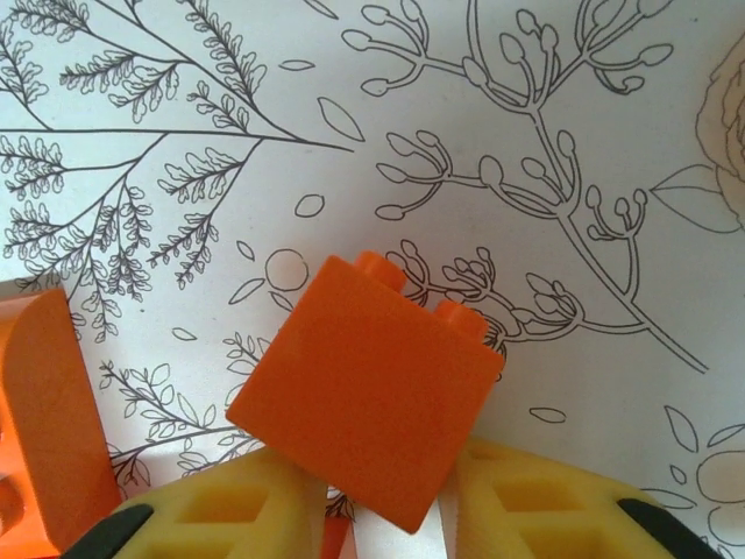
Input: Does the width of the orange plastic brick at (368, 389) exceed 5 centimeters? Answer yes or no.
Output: No
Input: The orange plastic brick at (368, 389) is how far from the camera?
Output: Roughly 6.9 centimeters.
